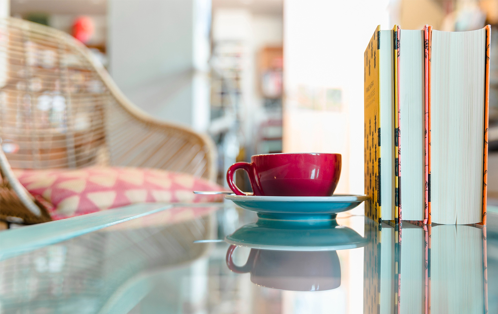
Q1. The pink patterned cushion seen at (x=111, y=188), length end to end, in centimeters? Reply in plain English.
A1. The length of the pink patterned cushion seen at (x=111, y=188) is about 39.3 centimetres.

Q2. Estimate the distance between the camera and the silver spoon seen at (x=212, y=192). (in centimeters) Reply in plain English.
A2. The silver spoon seen at (x=212, y=192) sits 57.5 centimetres from the camera.

Q3. Tell me the distance from the viewpoint to the pink patterned cushion seen at (x=111, y=188). (in centimeters) Reply in plain English.
A3. From where the picture was taken, the pink patterned cushion seen at (x=111, y=188) is about 101.7 centimetres away.

